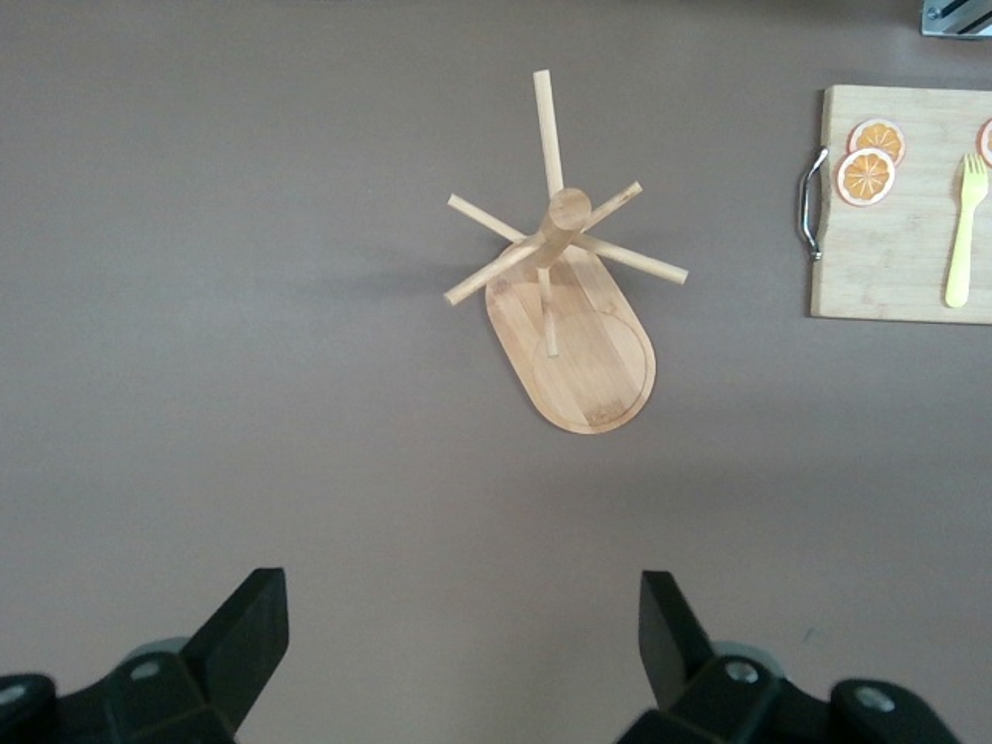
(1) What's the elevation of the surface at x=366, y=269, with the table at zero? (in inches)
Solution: about 0.0 inches
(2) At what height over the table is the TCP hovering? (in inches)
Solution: about 18.6 inches
